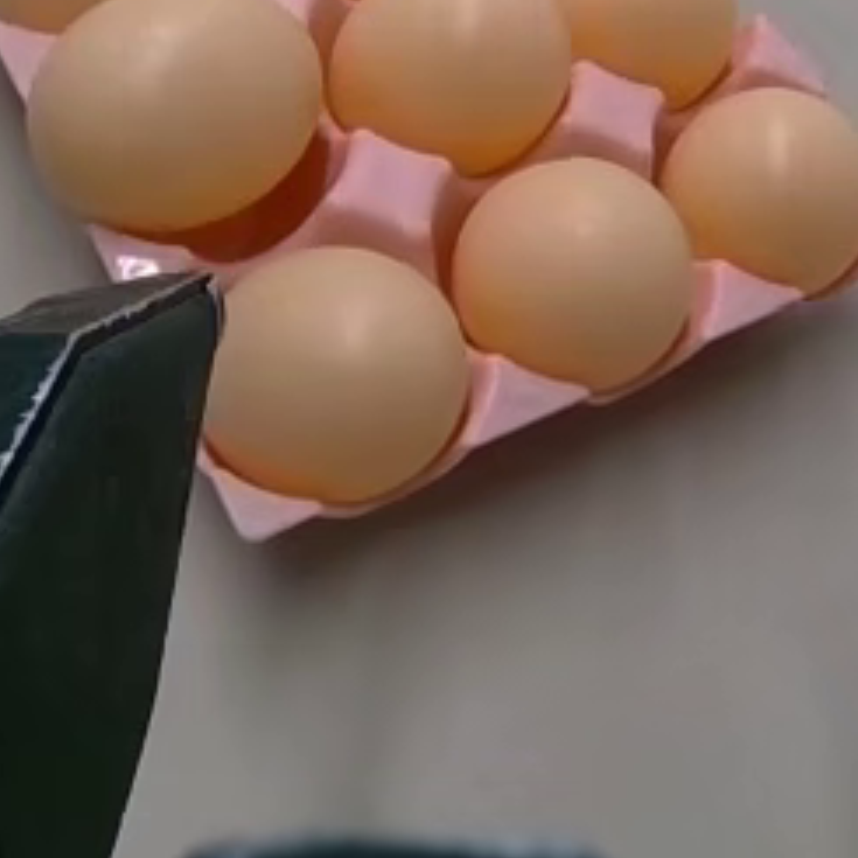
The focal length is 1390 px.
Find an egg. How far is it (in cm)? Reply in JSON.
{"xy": [341, 365], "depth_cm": 19.6}
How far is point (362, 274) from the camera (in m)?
0.204
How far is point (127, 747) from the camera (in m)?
0.079
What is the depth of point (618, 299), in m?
0.215
